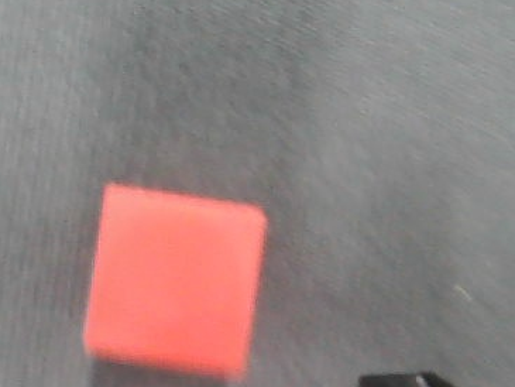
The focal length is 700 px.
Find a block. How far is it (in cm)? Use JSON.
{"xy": [174, 280], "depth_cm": 14.5}
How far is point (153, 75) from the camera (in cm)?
17.9
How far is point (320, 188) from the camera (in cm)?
17.7
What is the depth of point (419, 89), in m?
0.178
